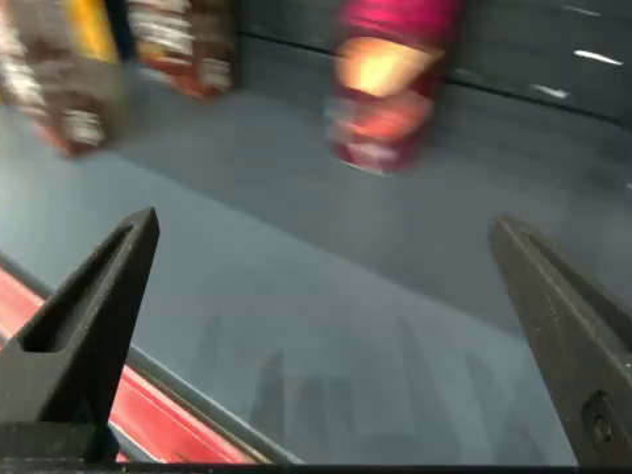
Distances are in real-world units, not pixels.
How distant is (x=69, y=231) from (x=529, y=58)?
396mm

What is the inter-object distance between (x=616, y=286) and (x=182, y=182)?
0.315m

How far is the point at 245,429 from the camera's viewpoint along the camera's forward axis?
0.686 feet

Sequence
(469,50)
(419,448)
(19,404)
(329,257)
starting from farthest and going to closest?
(469,50) → (329,257) → (419,448) → (19,404)

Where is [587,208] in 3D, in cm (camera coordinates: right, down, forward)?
(20.2, -2.1, 32.8)

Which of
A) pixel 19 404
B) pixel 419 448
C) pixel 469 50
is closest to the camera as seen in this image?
pixel 19 404

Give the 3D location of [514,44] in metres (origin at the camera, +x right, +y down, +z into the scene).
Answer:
(0.169, -0.165, 0.372)

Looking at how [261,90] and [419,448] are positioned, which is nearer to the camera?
[419,448]

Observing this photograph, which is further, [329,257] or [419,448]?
[329,257]

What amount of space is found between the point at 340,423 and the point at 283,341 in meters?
0.054

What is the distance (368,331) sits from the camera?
0.255m

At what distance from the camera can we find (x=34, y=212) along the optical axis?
0.311 metres

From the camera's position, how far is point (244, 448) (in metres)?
0.202

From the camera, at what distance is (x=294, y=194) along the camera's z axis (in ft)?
1.089

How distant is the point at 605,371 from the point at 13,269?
315 millimetres

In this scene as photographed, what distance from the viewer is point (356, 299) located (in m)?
0.270

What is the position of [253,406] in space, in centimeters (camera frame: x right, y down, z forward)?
(-3.2, 8.7, 21.8)

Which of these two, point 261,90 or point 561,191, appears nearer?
point 561,191

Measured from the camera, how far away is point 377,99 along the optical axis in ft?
1.058

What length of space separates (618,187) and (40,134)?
0.496m

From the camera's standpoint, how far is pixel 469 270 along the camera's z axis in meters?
0.288

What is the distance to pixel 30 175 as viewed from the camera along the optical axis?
1.126 feet
